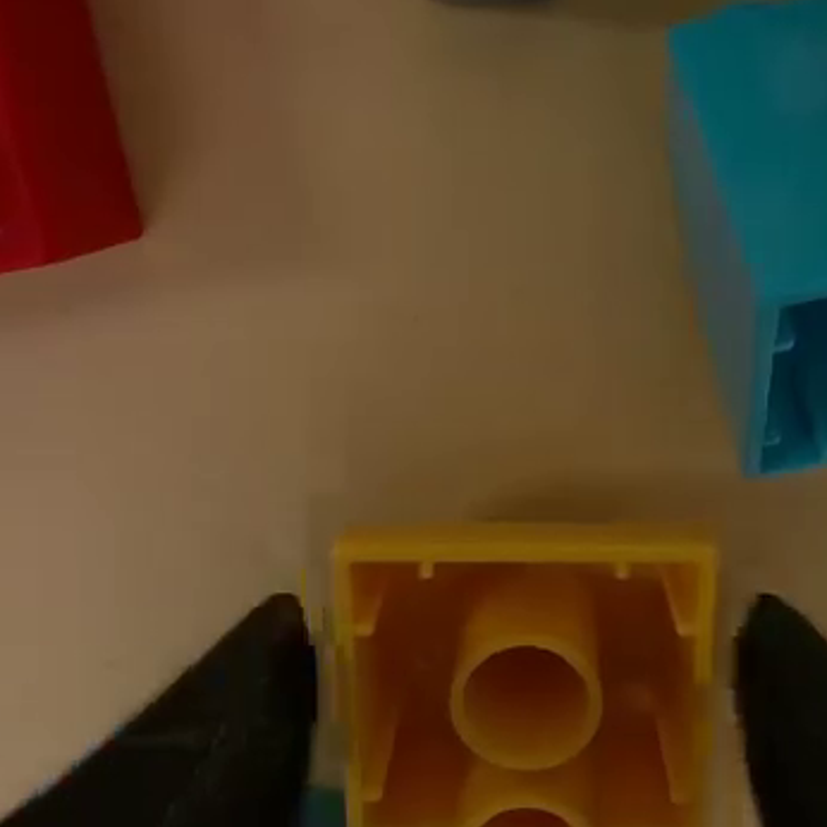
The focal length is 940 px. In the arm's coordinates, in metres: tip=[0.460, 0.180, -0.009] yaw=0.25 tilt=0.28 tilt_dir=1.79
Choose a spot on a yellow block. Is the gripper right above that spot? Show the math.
Yellow block: at (527, 548)
Where the gripper would land: (522, 648)
Error right in the picture ≈ 0.000 m
Error up in the picture ≈ 0.016 m
Picture right, in the arm's axes = (cos(yaw), sin(yaw)) = (cos(0.25), sin(0.25)) = (0.969, 0.247)
Picture up, in the arm's axes = (-sin(yaw), cos(yaw)) = (-0.247, 0.969)
Move = error right * picture right + error up * picture up = 0.000 * (0.969, 0.247) + 0.016 * (-0.247, 0.969) = (-0.004, 0.016) m
Target = tip + move = (0.460, 0.180) + (-0.004, 0.016) = (0.456, 0.196) m
Distance to move = sqrt((-0.004)^2 + 0.016^2) = 0.016 m
Lined up (within 0.02 m)? 0.016 < 0.02, so yes
